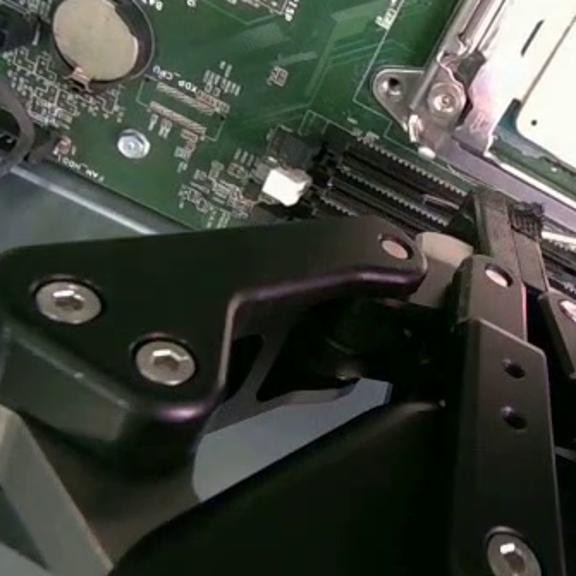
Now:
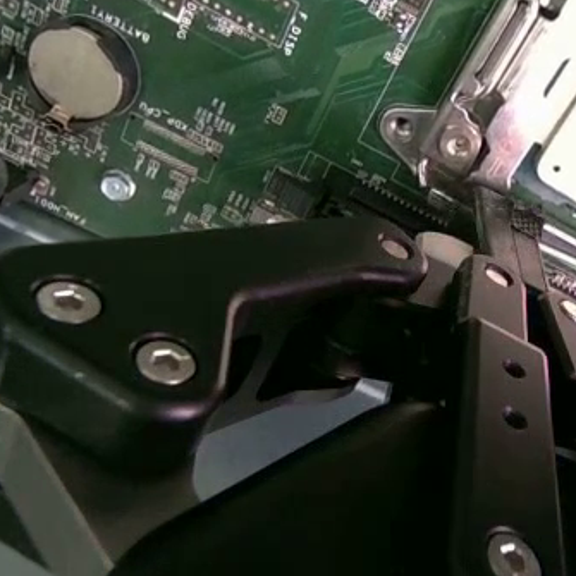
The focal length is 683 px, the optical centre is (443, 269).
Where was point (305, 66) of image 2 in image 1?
[303, 31]
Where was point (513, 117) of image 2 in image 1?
[493, 75]
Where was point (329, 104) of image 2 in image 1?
[326, 66]
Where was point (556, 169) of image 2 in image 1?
[533, 123]
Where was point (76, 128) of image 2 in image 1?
[96, 89]
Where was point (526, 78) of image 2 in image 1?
[505, 38]
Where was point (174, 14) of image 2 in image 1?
out of view
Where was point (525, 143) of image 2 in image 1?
[504, 99]
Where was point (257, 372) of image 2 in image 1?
on the gripper
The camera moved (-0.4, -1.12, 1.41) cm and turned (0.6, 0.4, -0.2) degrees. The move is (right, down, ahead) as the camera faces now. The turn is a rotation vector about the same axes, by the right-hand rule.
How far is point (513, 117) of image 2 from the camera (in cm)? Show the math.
Same point in image 1: (493, 75)
Lens distortion: small
Without the rotation = (493, 75) rotated by (-0.6, -0.4, 0.2) degrees = (489, 83)
Shift in y = 83 - 117 = -34 px
Pixels from centre = 83 - 269 = -186 px
Depth = (focal length * move down - pixels from centre * move ahead) / shift = (683 * (-1.12) - (-186) * 1.41) / (-34) = (-764.96 - (-262.26)) / (-34) = -502.7 / (-34) = 14.8 cm
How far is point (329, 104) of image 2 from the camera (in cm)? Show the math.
Same point in image 1: (326, 66)
Lens distortion: small
Without the rotation = (326, 66) rotated by (-0.6, -0.4, 0.2) degrees = (322, 73)
Shift in y = 73 - 104 = -31 px
Pixels from centre = 73 - 269 = -196 px
Depth = (focal length * move down - pixels from centre * move ahead) / shift = (683 * (-1.12) - (-196) * 1.41) / (-31) = (-764.96 - (-276.36)) / (-31) = -488.6 / (-31) = 15.8 cm
